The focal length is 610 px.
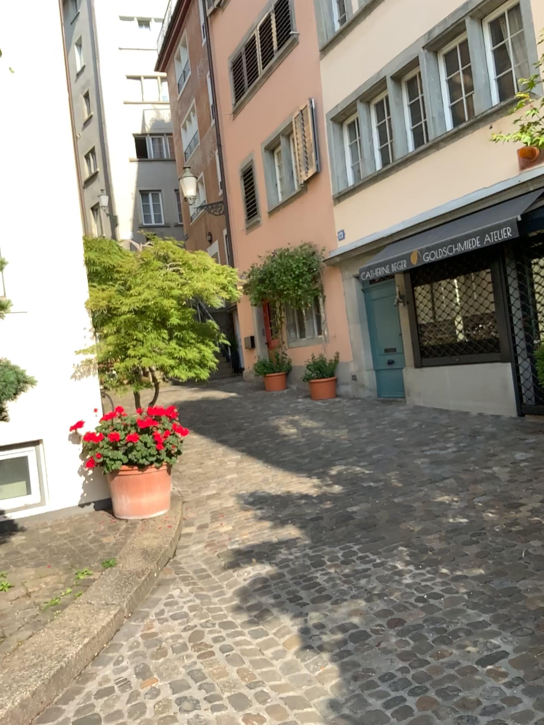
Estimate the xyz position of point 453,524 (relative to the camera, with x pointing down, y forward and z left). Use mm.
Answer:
(1084, 4031, -1194)

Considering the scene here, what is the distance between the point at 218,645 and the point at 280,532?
4.85 feet

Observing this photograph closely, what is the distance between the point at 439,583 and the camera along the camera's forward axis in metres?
3.21

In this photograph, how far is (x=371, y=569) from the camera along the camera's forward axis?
349 cm

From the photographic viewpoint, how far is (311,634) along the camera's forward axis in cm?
284

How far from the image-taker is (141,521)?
15.7 ft

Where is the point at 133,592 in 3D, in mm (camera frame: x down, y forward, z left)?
(1308, 3436, 790)

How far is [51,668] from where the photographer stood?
8.46ft

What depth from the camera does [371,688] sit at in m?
2.39

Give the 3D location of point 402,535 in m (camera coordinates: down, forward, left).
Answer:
(1.13, 3.95, -0.84)

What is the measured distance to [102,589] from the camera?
3416 millimetres

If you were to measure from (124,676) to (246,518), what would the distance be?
2.08 meters

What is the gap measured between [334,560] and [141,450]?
179 cm

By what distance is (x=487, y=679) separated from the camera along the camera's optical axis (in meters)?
2.34

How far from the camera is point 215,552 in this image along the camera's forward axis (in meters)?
4.01
